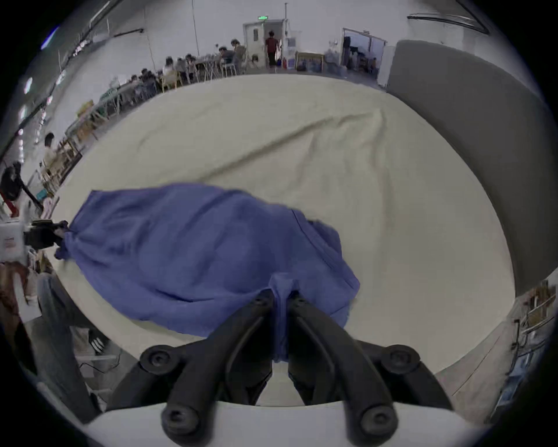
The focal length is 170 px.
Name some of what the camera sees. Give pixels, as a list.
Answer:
- shirt (193, 251)

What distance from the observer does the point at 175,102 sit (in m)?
0.551

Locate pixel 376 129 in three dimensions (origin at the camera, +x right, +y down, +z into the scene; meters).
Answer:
(0.255, -0.244, 0.336)

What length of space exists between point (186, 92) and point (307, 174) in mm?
962

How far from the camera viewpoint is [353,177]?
0.749 feet

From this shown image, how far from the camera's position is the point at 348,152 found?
0.871 ft

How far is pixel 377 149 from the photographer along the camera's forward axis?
27.8cm

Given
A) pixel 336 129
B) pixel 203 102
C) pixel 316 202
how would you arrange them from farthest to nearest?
pixel 203 102 > pixel 336 129 > pixel 316 202

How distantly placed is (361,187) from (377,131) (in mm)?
242

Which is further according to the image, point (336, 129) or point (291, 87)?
point (291, 87)

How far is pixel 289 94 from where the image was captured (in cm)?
46.9

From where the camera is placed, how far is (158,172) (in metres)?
0.243

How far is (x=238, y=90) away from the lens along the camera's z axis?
0.523 metres

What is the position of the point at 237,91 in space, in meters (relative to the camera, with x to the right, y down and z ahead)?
(-0.172, -0.544, 0.523)

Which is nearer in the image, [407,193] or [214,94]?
[407,193]

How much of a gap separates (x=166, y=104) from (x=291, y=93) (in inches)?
25.57

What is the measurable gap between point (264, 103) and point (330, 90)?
0.365m

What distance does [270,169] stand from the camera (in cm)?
23.5
